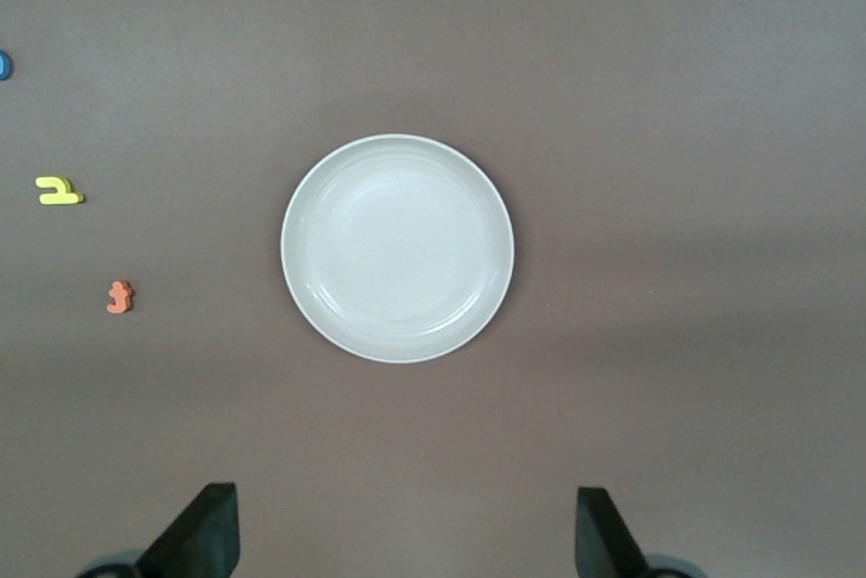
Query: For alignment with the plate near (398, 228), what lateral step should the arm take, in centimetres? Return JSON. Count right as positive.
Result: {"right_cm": -3.1}
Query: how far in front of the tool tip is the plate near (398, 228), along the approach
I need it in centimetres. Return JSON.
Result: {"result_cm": 35.1}
